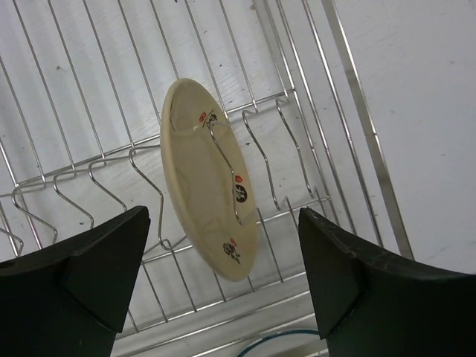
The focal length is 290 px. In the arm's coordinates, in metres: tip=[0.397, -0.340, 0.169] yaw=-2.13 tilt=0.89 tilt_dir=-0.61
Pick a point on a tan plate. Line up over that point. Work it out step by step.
Tan plate: at (213, 234)
Going straight down, the gripper lands at: (218, 198)
Offset right in the image ≈ -0.004 m
Offset up in the image ≈ -0.017 m
Image right, in the arm's axes = (cos(yaw), sin(yaw)) = (cos(-2.13), sin(-2.13)) = (-0.531, -0.848)
Image up, in the arm's axes = (-sin(yaw), cos(yaw)) = (0.848, -0.531)
Move = offset right * image right + offset up * image up = -0.004 * (-0.531, -0.848) + (-0.017) * (0.848, -0.531) = (-0.012, 0.012) m
New position = tip + move = (0.397, -0.340) + (-0.012, 0.012) = (0.385, -0.328) m
Length of the move = sqrt((-0.012)^2 + 0.012^2) = 0.017 m
Already lined up (within 0.02 m)? 0.017 < 0.02, so yes
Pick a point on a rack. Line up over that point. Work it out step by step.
Rack: at (277, 123)
Going straight down, the gripper lands at: (218, 198)
Offset right in the image ≈ 0.060 m
Offset up in the image ≈ 0.078 m
Image right, in the arm's axes = (cos(yaw), sin(yaw)) = (cos(-2.13), sin(-2.13)) = (-0.531, -0.848)
Image up, in the arm's axes = (-sin(yaw), cos(yaw)) = (0.848, -0.531)
Move = offset right * image right + offset up * image up = 0.060 * (-0.531, -0.848) + 0.078 * (0.848, -0.531) = (0.034, -0.092) m
New position = tip + move = (0.397, -0.340) + (0.034, -0.092) = (0.431, -0.432) m
Length of the move = sqrt(0.034^2 + (-0.092)^2) = 0.098 m
Already lined up (within 0.02 m)? 0.098 >= 0.02, so no
